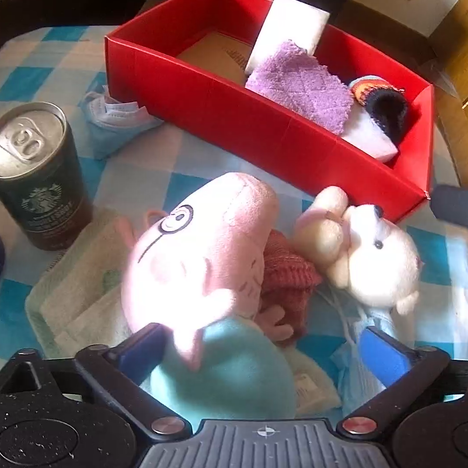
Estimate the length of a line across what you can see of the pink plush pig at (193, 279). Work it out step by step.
Actual span ≈ 7.9 cm
Endpoints: (124, 314), (265, 244)
Span in pixels = √((265 - 124)² + (314 - 244)²) = 157 px
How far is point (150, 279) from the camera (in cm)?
13.9
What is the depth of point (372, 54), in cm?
29.6
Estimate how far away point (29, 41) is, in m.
0.252
